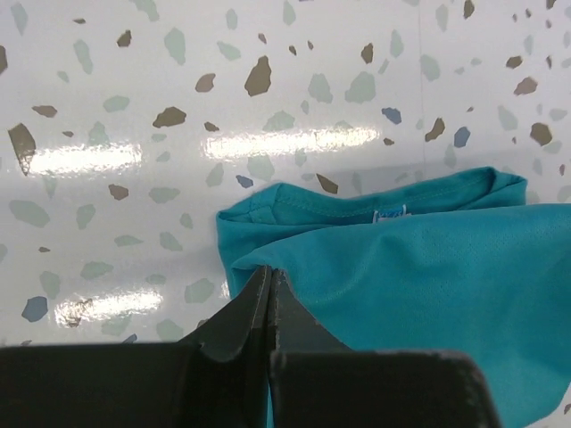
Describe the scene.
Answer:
A folded teal cloth lies on a white surface speckled with brown, grey and bluish chips. Bright light reflects off the surface in several patches. Dark gripper fingers reach in from the bottom edge, over part of the cloth.
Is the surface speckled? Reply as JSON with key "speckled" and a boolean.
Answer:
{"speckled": true}
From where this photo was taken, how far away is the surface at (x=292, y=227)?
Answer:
It's 21.9 cm away.
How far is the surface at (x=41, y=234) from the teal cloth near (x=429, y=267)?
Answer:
About 21.2 cm.
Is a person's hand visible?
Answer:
No, none is visible.
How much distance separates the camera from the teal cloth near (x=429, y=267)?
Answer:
17.7 cm from the camera.
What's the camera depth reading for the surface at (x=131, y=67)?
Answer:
Around 19.3 cm.
